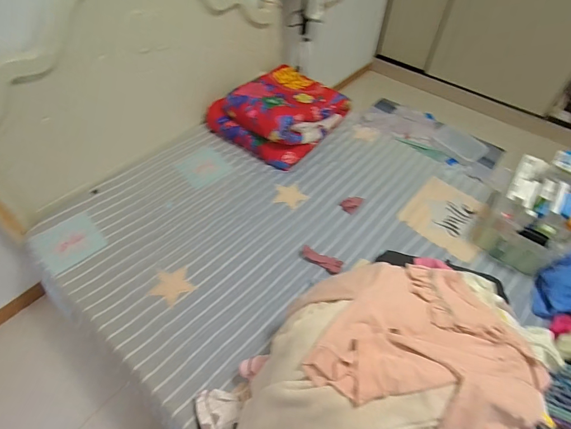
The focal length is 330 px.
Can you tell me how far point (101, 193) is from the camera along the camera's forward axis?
1.450 meters

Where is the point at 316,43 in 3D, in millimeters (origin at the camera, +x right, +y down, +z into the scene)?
(236, -1285, 2510)

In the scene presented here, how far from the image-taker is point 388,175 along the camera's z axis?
1552 mm

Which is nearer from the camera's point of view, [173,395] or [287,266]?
[173,395]

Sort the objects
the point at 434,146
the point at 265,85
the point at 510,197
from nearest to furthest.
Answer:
1. the point at 510,197
2. the point at 265,85
3. the point at 434,146

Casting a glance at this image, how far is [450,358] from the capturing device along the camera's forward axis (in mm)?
581

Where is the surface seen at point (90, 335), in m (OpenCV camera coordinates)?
(-0.727, 0.449, 1.240)

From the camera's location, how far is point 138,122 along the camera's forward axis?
150.5 centimetres

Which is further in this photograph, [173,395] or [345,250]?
[345,250]

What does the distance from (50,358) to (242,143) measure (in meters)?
1.329

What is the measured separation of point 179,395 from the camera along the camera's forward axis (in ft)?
3.016

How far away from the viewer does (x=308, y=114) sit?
153.6 cm

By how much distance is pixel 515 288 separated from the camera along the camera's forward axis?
119.6 centimetres

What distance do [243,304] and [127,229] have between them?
58.8 cm

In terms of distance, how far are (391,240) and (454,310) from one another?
68.2 cm

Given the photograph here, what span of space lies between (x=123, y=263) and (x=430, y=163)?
1432mm

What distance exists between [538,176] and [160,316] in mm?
1367

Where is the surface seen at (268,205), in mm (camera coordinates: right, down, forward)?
(-74, -39, 1420)

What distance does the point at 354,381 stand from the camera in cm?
57.5

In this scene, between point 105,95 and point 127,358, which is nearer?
point 127,358

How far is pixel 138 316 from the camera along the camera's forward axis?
1.091 metres

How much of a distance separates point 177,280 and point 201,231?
22.0 centimetres

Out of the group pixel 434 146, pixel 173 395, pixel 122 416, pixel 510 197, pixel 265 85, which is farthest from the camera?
pixel 434 146
